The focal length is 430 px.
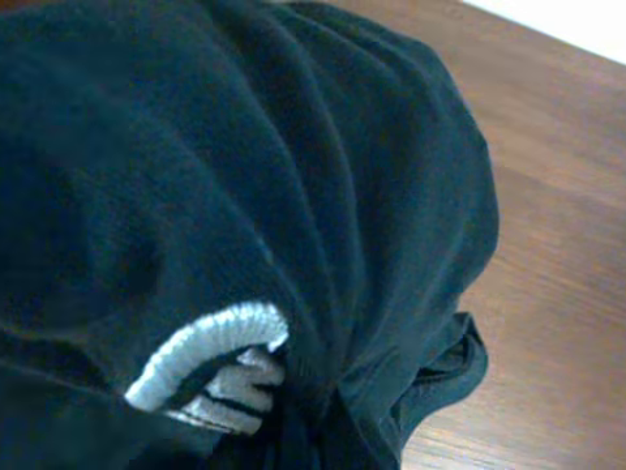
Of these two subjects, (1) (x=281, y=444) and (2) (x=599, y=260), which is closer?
(1) (x=281, y=444)

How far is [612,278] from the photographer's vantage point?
40.3 centimetres

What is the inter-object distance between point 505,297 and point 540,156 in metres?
0.141

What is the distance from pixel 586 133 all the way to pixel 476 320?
0.218m

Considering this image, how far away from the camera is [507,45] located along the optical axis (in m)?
0.423

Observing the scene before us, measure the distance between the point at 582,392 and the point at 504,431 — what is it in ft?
0.270

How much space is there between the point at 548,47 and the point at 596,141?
105 mm

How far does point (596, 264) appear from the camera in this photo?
40.3cm

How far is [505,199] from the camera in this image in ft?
1.310

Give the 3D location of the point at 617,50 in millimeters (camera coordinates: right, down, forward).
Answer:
(299, -181, 424)

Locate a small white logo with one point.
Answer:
(211, 372)

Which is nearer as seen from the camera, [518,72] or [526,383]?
[526,383]

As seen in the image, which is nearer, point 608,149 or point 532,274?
point 532,274

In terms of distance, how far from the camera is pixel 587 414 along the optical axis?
1.249 feet

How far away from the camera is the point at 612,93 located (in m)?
0.432

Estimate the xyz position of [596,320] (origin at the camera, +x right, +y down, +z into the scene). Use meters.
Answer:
(0.260, 0.079, 0.395)

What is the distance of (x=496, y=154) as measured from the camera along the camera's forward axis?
0.404 m

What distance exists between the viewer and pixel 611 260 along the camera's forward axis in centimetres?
40.6
